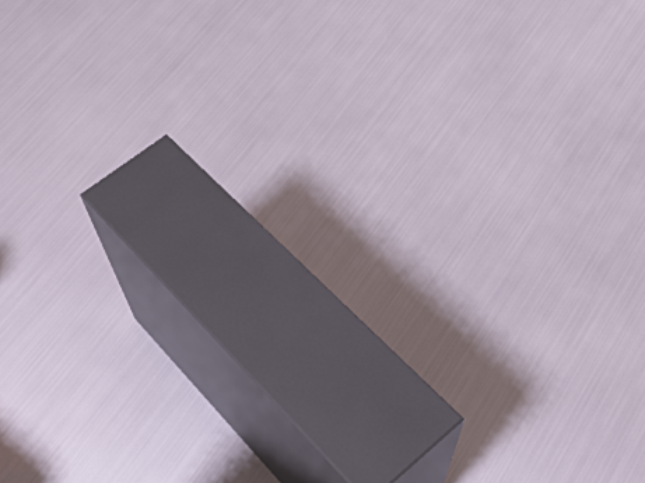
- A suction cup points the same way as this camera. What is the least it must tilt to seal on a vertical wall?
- 58 degrees
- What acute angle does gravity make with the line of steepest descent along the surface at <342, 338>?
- 90 degrees
